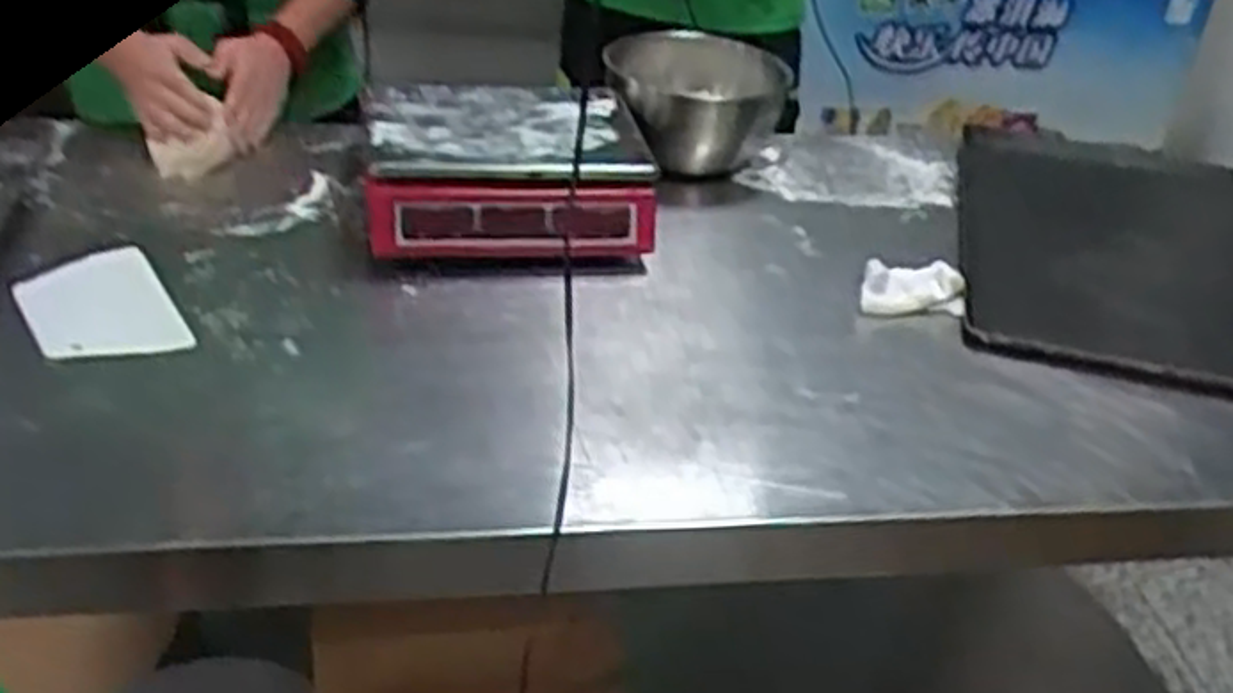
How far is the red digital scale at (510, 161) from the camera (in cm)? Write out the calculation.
Edge pixels: (364, 172), (660, 172)
True span ≈ 33.5 cm
Span in pixels = 660 - 364 = 296 px
Focal length ≈ 1280 px
Distance from the camera = focal length · true span / span in pixels = 1280 · 33.5 / 296 = 144.9 cm
